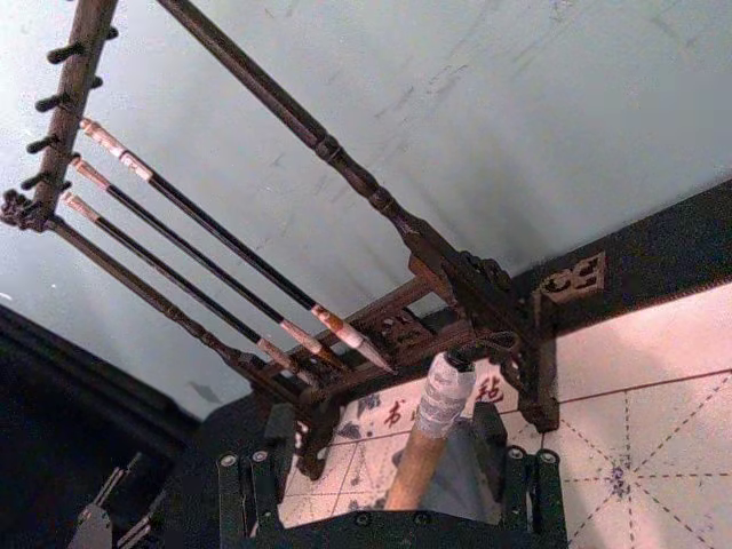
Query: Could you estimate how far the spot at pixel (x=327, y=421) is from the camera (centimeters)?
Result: 46.0 centimeters
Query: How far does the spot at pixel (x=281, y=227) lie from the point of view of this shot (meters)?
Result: 0.469 meters
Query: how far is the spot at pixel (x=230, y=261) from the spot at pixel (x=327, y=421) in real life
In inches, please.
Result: 8.6 inches
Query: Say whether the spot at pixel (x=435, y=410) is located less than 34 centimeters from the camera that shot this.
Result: yes
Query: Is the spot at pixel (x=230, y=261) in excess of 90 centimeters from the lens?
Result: no
